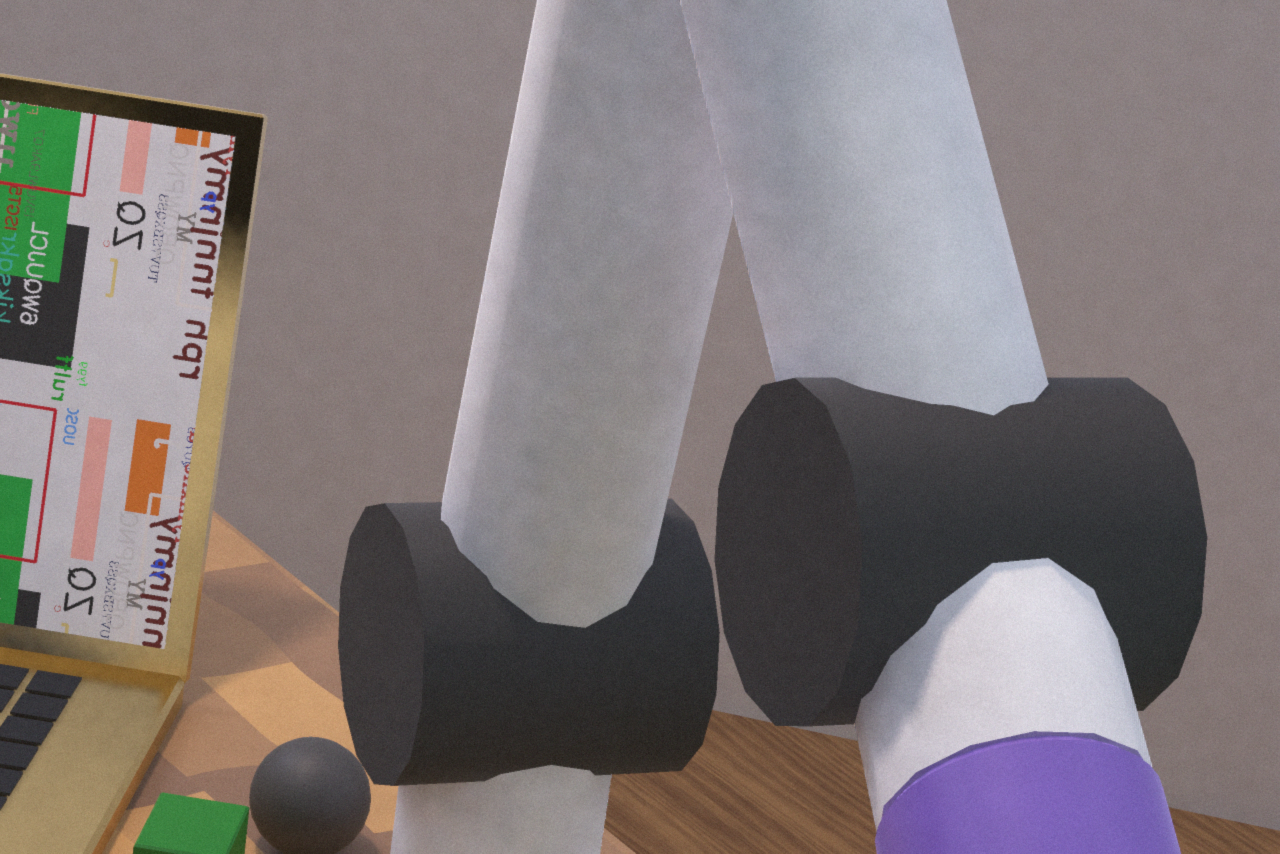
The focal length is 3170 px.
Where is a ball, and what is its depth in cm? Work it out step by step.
Pixel: (310, 797)
Edge pixels: (249, 795), (370, 795)
Span in the image = 370 - 249 = 121 px
Actual span ≈ 3.9 cm
Depth = focal length · actual span / span in the image = 3170 · 3.9 / 121 = 102.2 cm
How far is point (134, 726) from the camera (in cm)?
108.8
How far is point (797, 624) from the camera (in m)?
0.703
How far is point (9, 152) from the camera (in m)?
1.112
